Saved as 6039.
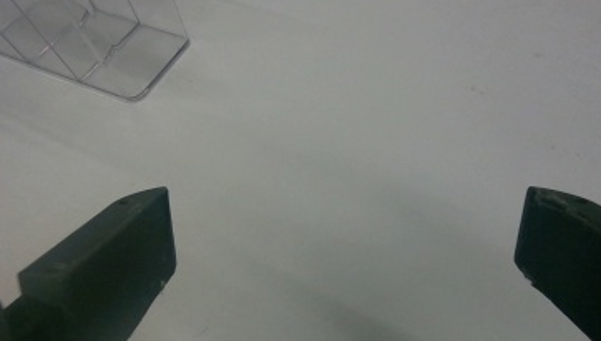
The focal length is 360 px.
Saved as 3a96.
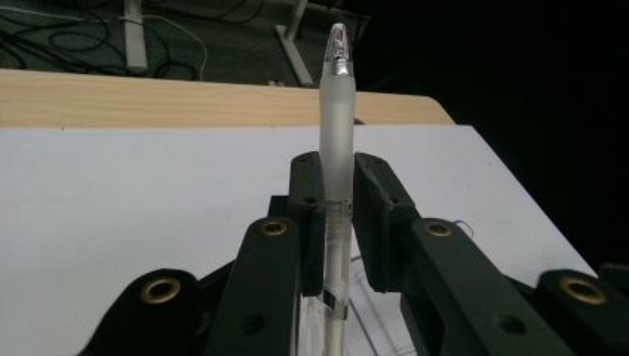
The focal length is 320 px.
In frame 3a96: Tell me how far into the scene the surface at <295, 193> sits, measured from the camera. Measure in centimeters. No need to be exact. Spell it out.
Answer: eight centimetres
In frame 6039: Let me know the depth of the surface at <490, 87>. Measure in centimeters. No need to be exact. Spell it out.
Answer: twenty centimetres
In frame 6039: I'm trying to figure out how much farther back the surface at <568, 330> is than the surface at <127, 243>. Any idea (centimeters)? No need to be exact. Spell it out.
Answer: seven centimetres
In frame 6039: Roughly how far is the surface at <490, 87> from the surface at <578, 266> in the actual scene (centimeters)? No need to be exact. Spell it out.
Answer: sixteen centimetres
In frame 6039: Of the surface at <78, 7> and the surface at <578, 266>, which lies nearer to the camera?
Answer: the surface at <578, 266>
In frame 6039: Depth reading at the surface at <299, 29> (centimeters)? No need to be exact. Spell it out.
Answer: twenty-four centimetres
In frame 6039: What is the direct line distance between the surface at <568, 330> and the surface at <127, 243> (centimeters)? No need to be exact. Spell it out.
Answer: sixteen centimetres
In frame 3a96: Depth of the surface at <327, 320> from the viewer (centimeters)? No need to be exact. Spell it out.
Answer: ten centimetres
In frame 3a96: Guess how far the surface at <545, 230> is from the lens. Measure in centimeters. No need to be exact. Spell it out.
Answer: forty-seven centimetres
